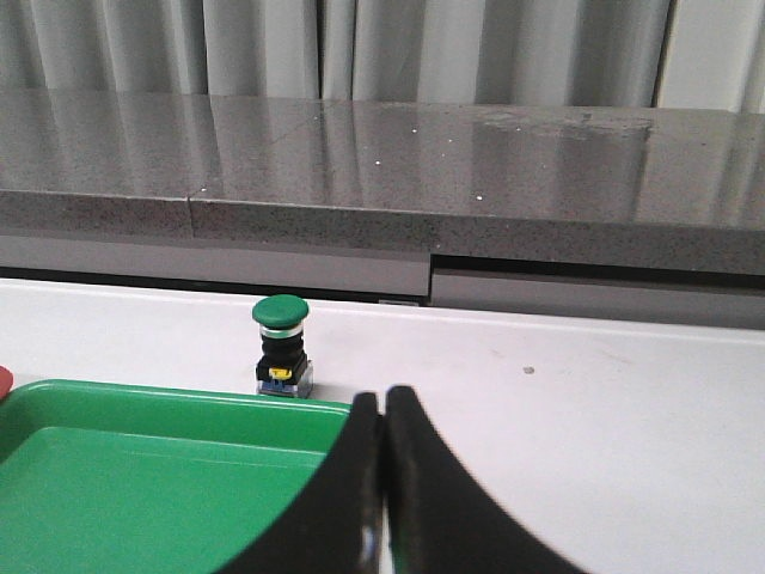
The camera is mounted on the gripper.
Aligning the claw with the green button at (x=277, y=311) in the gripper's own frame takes 7.2 centimetres to the left and 9.0 centimetres down.
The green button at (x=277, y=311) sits 28.3 centimetres from the gripper's fingertips.
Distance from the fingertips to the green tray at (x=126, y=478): 30.0 centimetres.
